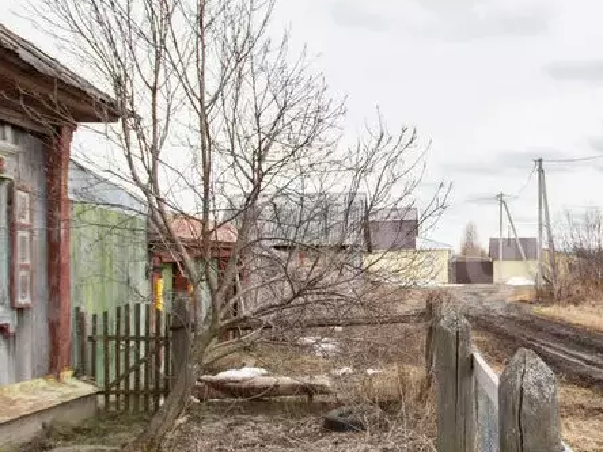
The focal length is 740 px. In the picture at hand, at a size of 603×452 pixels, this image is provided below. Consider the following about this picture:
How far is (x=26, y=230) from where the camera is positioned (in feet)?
24.2

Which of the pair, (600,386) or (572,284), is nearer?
(600,386)

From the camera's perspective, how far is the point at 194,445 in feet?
22.9

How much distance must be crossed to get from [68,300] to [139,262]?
115 inches

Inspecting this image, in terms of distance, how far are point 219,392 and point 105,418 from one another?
4.66 feet

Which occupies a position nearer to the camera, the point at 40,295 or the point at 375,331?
the point at 40,295

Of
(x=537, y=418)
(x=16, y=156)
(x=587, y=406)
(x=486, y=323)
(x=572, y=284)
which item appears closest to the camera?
(x=537, y=418)

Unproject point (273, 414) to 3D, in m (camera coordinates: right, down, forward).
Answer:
(-0.28, 2.10, 8.24)

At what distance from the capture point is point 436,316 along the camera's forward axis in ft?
21.9

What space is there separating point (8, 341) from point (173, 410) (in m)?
1.70

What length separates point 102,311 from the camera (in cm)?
972

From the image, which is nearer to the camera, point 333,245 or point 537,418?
point 537,418

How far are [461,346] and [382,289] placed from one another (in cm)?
276

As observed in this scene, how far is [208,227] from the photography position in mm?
6582

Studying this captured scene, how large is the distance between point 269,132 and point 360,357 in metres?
4.64

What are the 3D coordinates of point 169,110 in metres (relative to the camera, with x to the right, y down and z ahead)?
(-1.03, -0.93, 6.34)

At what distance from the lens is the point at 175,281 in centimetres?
1668

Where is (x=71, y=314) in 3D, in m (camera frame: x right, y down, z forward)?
(-2.35, 0.95, 8.26)

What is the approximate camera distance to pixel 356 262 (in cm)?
663

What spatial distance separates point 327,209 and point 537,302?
27099 mm

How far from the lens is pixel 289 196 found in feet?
21.8

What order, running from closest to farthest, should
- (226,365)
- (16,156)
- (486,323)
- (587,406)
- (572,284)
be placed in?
(16,156)
(587,406)
(226,365)
(486,323)
(572,284)

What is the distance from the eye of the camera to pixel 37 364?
7.69m
